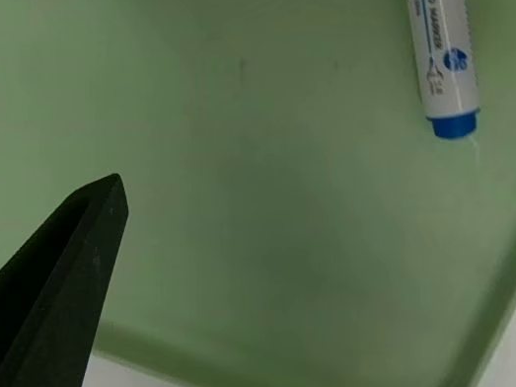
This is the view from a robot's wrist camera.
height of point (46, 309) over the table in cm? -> 13.7
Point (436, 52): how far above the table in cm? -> 1.8
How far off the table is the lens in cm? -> 20.8
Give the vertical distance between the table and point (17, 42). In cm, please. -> 0.0
